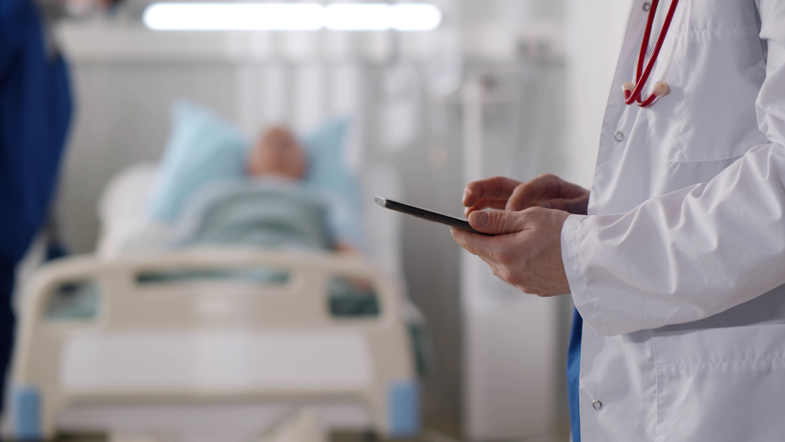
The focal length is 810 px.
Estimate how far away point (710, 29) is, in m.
0.951
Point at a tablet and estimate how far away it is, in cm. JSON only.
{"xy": [425, 214], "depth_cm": 95.0}
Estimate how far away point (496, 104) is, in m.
2.282
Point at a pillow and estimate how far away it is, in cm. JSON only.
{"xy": [195, 157], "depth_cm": 240.4}
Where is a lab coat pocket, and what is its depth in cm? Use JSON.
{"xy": [710, 97], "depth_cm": 94.7}
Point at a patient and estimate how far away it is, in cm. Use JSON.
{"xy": [275, 205], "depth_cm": 218.8}
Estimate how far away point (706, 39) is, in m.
0.951
